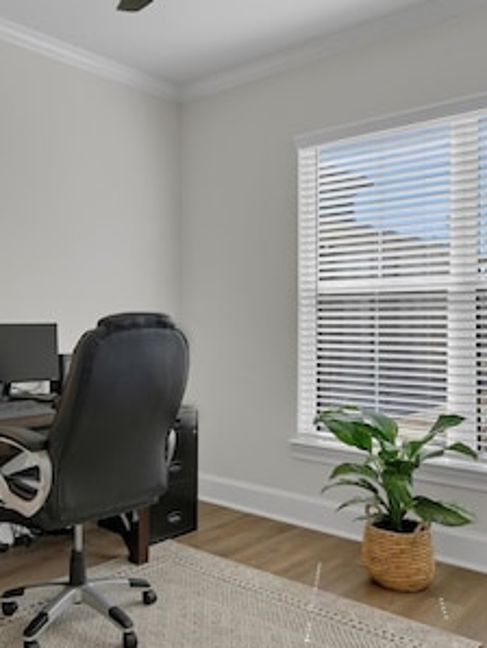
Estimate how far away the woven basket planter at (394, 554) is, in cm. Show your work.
Endpoints: (361, 557), (435, 557)
Actual size ≈ 31.3 cm
Size in pixels = 435 - 361 = 74 px
Focal length ≈ 630 px
Depth = focal length × actual size / size in pixels = 630 × 31.3 / 74 = 266.5 cm
